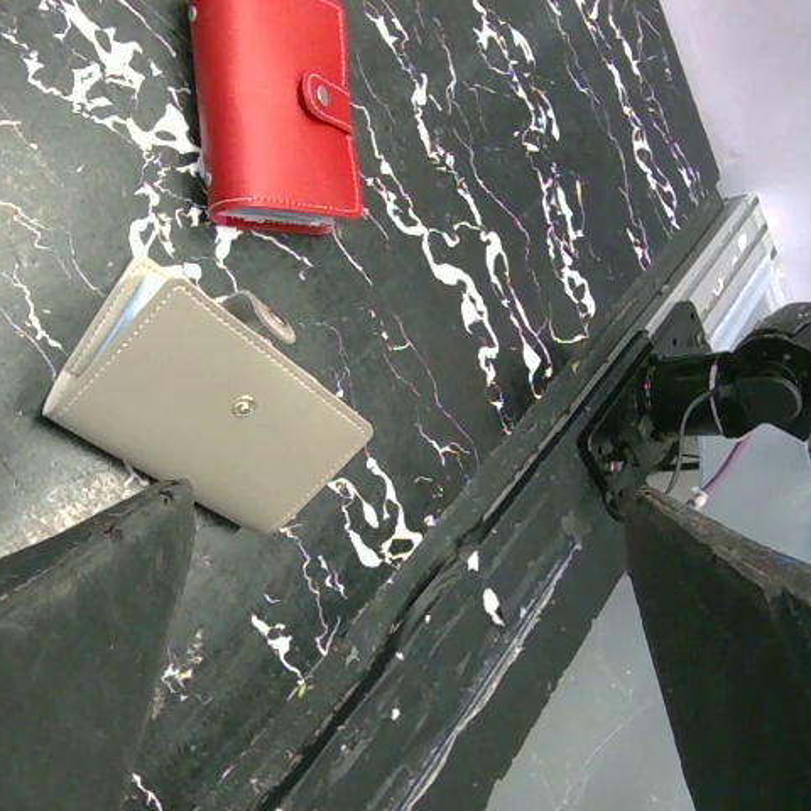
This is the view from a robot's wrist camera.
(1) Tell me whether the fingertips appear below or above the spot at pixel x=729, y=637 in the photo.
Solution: above
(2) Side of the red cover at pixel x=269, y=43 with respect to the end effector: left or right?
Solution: left
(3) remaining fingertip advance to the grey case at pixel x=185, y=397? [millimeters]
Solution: 98mm
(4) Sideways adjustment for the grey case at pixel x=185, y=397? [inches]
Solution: 3.4in to the left
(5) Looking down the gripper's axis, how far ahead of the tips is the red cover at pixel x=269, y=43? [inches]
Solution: 9.6in
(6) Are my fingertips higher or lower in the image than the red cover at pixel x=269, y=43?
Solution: lower
